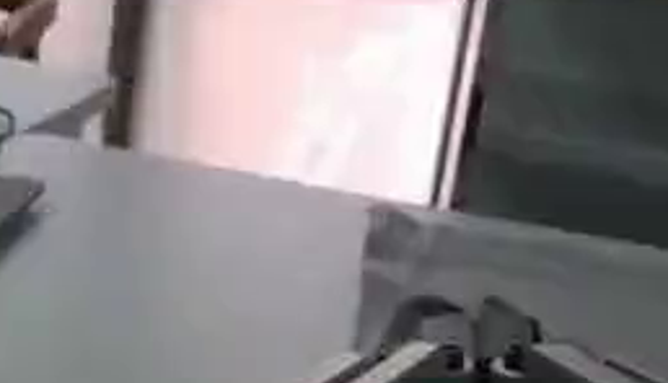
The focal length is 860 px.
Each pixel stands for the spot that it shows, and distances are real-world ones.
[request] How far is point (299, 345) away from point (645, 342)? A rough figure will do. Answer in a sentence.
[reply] The Euclidean distance from point (299, 345) to point (645, 342) measures 0.2 m.
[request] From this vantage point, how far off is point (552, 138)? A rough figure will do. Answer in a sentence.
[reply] Looking through the camera, point (552, 138) is about 1.1 m away.
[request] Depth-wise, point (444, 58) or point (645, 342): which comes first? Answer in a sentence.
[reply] In the comparison between point (444, 58) and point (645, 342), the closer to the camera is point (645, 342).
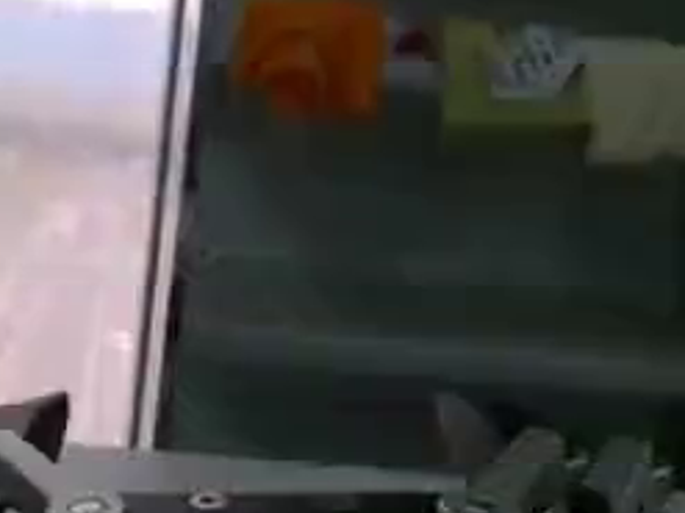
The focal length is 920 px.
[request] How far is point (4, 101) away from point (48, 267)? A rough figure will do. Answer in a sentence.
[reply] The Euclidean distance from point (4, 101) to point (48, 267) measures 0.3 m.
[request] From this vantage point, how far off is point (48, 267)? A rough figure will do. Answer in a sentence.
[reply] Looking through the camera, point (48, 267) is about 1.7 m away.
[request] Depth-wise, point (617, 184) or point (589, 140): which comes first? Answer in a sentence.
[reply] In the comparison between point (617, 184) and point (589, 140), the closer to the camera is point (589, 140).
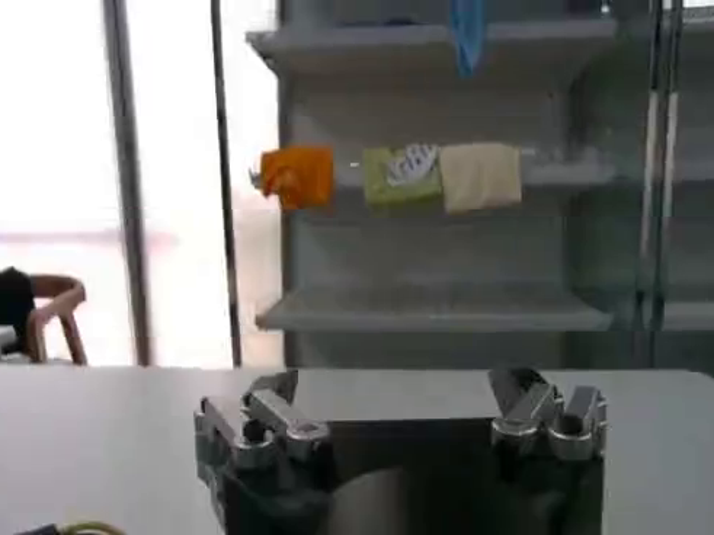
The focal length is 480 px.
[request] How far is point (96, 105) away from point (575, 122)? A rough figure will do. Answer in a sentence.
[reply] The Euclidean distance from point (96, 105) to point (575, 122) measures 1.8 m.
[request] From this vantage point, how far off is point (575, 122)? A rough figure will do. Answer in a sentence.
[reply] Looking through the camera, point (575, 122) is about 1.4 m away.
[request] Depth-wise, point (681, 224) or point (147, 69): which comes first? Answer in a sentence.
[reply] In the comparison between point (681, 224) and point (147, 69), the closer to the camera is point (681, 224).
